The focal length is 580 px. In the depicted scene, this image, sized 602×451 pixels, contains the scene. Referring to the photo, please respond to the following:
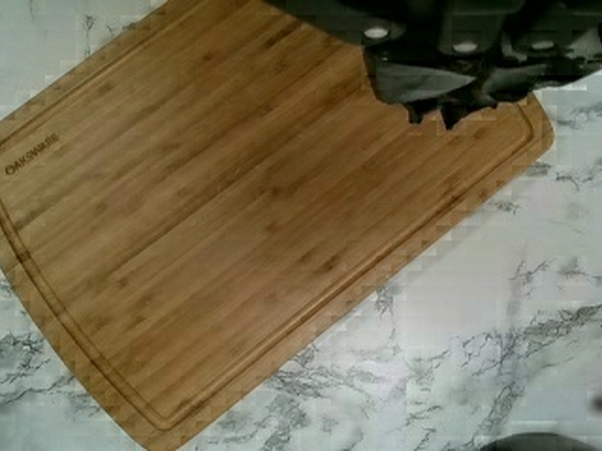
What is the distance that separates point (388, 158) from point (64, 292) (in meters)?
0.269

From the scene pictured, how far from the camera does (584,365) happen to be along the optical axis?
44.1 cm

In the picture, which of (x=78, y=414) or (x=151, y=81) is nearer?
(x=78, y=414)

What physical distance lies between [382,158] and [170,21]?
21.3 cm

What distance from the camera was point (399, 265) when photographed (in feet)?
1.463

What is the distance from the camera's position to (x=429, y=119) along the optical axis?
459 millimetres

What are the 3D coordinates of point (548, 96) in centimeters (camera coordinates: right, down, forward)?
(20.7, -10.8, 47.6)

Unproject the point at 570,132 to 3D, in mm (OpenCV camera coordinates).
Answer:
(223, -77, 470)

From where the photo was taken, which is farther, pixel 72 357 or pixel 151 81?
pixel 151 81

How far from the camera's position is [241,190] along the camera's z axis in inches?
18.11

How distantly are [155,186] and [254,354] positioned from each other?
152mm

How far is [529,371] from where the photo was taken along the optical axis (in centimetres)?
44.1

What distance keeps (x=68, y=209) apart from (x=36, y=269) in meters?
0.052

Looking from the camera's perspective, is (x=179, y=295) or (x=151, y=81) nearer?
(x=179, y=295)

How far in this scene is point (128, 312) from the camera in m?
0.449

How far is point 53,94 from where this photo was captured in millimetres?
487

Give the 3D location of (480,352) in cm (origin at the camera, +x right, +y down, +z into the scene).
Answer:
(13.9, 9.8, 44.5)

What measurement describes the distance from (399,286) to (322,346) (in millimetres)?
77

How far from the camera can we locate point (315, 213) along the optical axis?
453 millimetres

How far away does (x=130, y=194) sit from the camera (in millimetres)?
465

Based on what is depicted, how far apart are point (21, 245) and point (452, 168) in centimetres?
34.0
